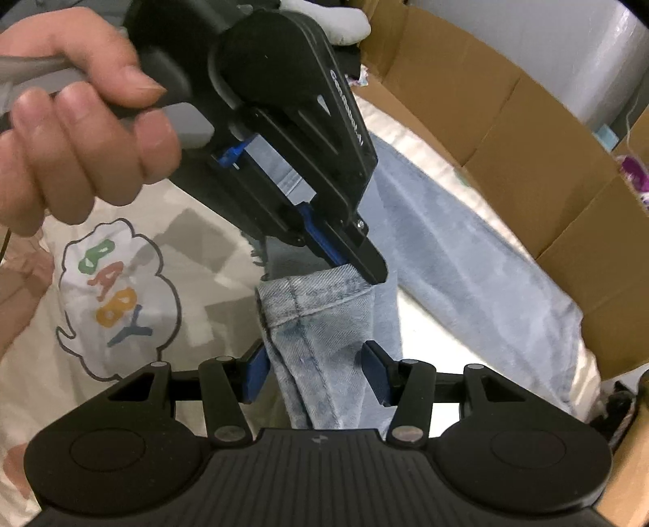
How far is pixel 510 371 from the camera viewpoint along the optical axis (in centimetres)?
25.2

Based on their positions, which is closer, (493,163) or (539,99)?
(539,99)

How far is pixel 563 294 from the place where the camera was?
1.040 ft

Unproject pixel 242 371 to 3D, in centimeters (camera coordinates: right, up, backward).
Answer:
(-2.6, -3.4, -9.3)

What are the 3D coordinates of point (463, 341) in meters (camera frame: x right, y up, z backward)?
(0.142, -0.072, -0.263)

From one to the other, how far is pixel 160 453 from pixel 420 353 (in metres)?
0.244

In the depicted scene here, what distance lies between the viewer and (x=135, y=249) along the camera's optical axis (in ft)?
0.748

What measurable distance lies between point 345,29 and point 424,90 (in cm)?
20.5

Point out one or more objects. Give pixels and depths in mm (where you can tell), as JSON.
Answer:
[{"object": "cardboard wall", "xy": [548, 163], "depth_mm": 309}, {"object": "cloud print reading BABY", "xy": [114, 299], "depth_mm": 197}, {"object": "hanging leg", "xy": [325, 365]}]

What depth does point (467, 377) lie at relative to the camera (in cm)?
7.8

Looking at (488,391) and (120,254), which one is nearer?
(488,391)

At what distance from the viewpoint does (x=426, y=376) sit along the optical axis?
0.267 ft

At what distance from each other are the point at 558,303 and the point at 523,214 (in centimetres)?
14.9

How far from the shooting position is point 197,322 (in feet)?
0.695

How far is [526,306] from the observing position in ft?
0.996

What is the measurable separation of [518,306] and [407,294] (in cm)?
16.0

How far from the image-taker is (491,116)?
37.5 centimetres

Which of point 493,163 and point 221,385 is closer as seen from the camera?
point 221,385
